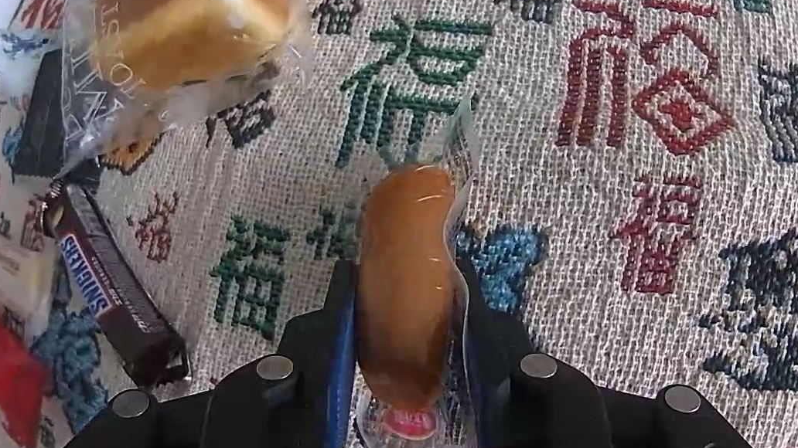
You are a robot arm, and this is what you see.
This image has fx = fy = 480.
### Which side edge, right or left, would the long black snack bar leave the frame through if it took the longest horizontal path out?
Right.

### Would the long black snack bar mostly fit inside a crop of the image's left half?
Yes.

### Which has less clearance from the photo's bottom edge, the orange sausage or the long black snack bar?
The long black snack bar.

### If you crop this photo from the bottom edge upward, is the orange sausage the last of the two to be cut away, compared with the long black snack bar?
Yes.

